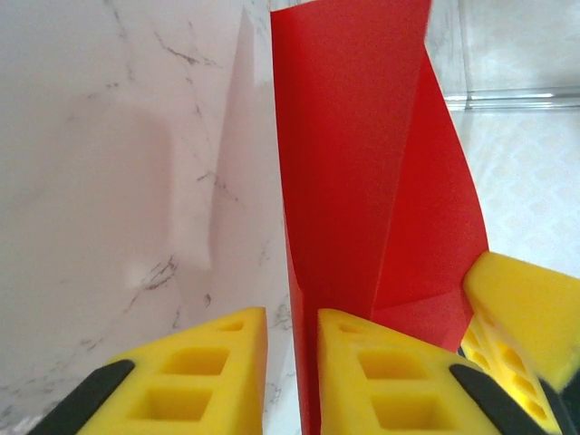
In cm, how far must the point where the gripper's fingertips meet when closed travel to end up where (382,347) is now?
3.2

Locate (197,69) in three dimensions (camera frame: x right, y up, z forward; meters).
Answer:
(-0.031, 0.049, 0.118)

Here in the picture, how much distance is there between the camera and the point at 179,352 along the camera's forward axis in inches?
2.69

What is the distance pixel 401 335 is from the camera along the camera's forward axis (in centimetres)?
7.4

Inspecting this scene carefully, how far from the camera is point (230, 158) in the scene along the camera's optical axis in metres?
0.14

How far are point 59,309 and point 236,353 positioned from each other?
55mm

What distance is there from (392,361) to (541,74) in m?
0.77

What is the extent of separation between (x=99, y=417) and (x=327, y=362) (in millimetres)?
40

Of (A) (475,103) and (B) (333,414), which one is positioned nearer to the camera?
(B) (333,414)

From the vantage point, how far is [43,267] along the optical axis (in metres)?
0.09

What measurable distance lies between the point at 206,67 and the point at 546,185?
0.75 metres

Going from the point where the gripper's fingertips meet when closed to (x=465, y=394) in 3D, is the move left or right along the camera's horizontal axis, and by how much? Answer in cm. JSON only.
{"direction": "right", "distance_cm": 2.6}

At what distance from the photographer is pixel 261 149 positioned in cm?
15.4

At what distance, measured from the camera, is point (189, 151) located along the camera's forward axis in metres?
0.12

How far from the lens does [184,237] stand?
124mm

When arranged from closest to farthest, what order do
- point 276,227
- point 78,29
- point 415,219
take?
point 78,29 → point 415,219 → point 276,227

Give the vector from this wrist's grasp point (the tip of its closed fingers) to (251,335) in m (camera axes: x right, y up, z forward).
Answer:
(-0.009, 0.005, -0.022)

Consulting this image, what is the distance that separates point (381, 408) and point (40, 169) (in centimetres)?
8.8

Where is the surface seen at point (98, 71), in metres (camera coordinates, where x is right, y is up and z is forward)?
(-0.049, 0.037, 0.091)

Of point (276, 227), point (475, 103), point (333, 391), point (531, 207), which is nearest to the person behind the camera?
point (333, 391)

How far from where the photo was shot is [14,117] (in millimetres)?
77

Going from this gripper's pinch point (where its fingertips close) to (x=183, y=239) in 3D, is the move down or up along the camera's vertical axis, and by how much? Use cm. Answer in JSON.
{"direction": "up", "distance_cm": 2.1}

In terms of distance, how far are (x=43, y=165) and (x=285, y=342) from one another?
151 millimetres

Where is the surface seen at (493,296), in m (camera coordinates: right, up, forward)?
(0.066, -0.026, 0.113)

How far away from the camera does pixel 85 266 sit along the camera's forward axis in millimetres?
95

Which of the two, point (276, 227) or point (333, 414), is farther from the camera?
point (276, 227)

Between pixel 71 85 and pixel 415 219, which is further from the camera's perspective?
pixel 415 219
